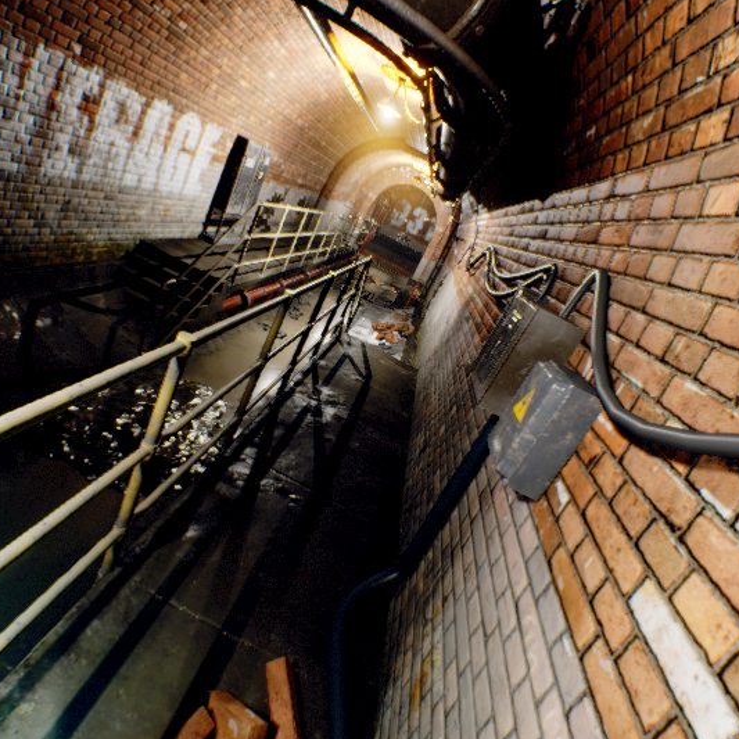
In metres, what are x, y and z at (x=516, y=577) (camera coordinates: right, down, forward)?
(0.47, 0.67, 1.45)

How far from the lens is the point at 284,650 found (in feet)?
6.88

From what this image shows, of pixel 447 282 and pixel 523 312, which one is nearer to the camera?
pixel 523 312

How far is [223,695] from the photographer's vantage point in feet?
5.86

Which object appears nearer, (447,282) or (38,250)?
(38,250)

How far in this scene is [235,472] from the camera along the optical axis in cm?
302

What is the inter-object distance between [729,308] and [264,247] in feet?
32.3

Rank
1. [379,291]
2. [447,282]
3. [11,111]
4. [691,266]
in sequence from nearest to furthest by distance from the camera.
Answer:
[691,266] < [11,111] < [447,282] < [379,291]

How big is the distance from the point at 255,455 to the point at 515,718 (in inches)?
97.1

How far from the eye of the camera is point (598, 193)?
202 centimetres

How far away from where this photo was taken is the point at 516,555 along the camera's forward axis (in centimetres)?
152

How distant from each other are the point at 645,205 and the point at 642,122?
35 centimetres

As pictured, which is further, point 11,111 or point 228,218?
point 228,218

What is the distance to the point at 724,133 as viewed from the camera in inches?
45.9

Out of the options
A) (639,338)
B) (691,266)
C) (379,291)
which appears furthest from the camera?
(379,291)

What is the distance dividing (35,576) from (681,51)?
13.5 ft

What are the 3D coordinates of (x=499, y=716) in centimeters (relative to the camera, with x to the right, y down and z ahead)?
(35, 93, 121)

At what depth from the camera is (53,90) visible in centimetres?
405

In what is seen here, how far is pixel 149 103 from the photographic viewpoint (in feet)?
17.2

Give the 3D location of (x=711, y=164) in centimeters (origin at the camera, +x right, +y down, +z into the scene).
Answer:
(90, -54, 120)

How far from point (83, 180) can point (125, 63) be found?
4.37 feet

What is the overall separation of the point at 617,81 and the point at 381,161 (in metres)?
16.7

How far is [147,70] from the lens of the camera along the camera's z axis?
4.91 meters
